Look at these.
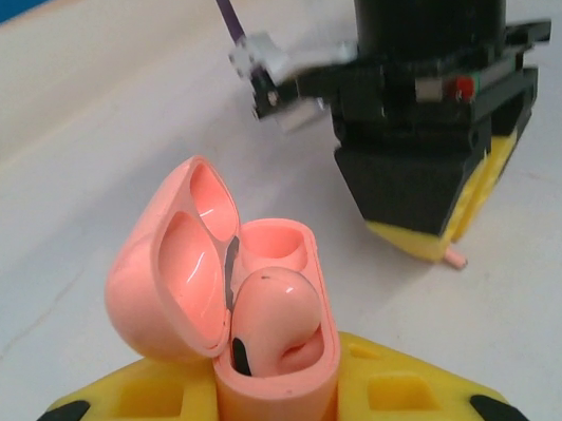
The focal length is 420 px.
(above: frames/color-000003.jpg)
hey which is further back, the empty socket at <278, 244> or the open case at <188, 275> The empty socket.
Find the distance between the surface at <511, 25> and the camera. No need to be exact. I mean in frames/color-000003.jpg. 17cm.
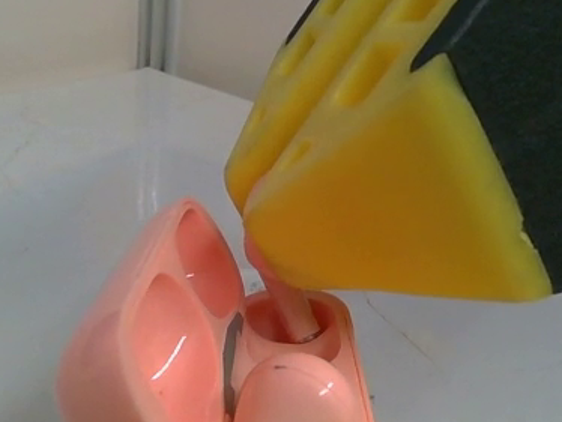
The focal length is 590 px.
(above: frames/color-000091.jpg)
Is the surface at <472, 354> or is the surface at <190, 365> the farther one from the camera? The surface at <472, 354>.
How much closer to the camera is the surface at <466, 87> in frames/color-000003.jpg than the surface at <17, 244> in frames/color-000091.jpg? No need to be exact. 23cm.
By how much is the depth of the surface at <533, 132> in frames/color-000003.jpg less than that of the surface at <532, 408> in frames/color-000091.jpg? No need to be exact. 4cm.
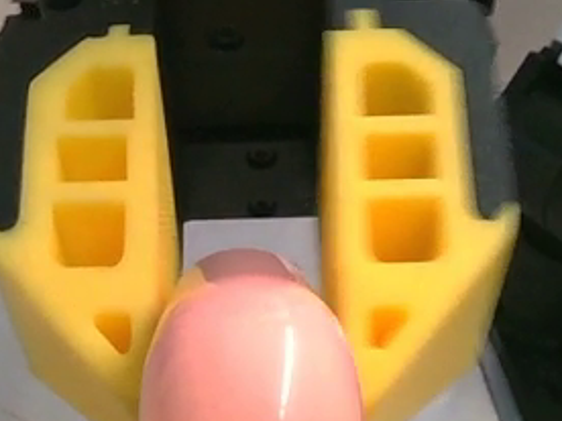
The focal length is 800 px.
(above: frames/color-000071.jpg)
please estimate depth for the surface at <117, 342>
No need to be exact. 11cm.
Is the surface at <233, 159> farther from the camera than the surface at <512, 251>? No.
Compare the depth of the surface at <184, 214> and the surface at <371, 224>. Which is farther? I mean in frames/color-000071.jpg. The surface at <184, 214>.
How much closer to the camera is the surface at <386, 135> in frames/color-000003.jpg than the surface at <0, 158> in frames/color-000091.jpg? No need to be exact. 30cm.
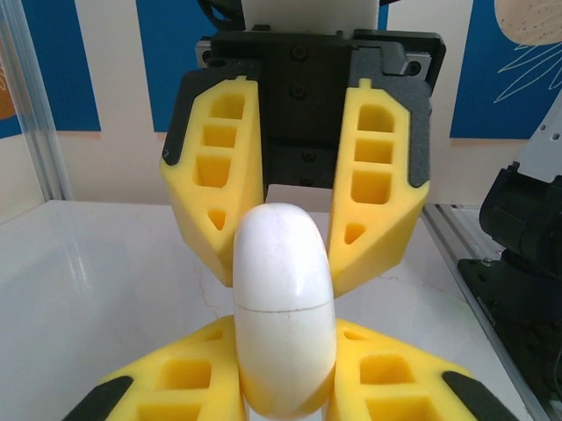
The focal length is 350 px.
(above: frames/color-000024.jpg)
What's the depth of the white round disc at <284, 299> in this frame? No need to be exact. 6cm.
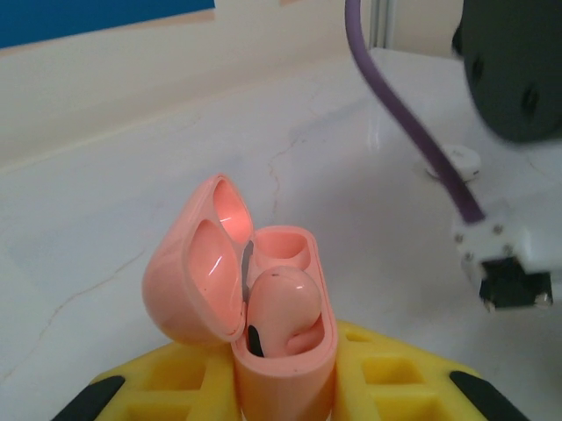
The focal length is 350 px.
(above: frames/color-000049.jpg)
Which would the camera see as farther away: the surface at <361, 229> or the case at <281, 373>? The surface at <361, 229>.
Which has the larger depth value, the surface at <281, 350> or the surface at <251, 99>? The surface at <251, 99>.
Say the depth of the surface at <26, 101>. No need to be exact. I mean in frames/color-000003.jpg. 51cm.
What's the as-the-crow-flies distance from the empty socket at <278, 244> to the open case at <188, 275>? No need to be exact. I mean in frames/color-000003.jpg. 4cm.
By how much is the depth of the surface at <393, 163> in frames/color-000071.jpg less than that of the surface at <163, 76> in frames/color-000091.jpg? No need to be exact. 63cm.
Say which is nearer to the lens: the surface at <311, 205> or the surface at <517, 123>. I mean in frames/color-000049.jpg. The surface at <517, 123>.
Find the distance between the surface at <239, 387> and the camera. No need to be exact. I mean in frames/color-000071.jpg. 7cm.
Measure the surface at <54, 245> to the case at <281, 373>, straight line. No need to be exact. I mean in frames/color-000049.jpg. 32cm.
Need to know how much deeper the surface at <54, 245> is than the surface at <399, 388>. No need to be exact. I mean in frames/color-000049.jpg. 25cm.
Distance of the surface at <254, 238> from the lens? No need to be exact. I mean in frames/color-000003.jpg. 11cm.
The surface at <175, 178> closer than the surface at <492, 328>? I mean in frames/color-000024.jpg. Yes.
